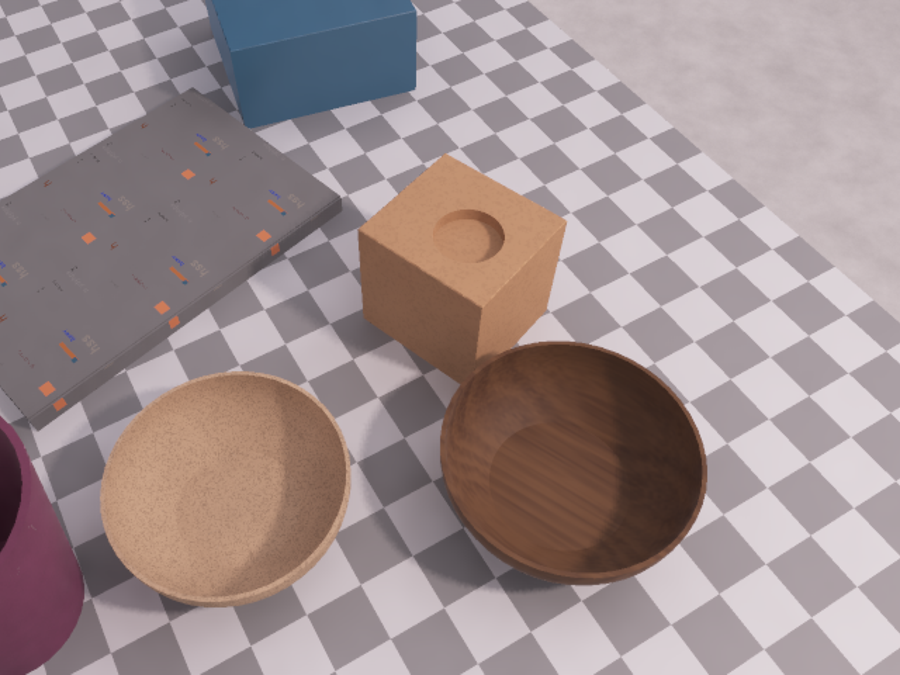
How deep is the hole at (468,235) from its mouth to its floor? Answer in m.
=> 0.006
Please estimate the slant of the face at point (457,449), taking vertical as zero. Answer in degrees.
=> 35
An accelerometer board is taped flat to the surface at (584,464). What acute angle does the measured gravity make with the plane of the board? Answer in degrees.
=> 90
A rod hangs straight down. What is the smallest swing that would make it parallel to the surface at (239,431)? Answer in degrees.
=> 56
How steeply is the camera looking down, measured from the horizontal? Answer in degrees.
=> 55
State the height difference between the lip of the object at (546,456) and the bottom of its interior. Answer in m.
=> 0.033
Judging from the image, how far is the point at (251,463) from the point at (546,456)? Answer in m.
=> 0.133
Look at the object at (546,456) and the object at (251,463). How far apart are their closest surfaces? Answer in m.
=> 0.037
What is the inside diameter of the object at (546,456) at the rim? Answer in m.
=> 0.103
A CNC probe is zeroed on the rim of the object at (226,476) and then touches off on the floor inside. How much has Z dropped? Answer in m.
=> 0.031
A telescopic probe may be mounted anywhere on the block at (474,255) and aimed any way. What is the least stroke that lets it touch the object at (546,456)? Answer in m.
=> 0.008
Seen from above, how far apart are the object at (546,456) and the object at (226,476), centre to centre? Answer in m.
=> 0.141
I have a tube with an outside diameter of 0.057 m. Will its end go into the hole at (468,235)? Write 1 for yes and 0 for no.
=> 0
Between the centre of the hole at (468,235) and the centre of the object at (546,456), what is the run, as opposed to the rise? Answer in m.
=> 0.097
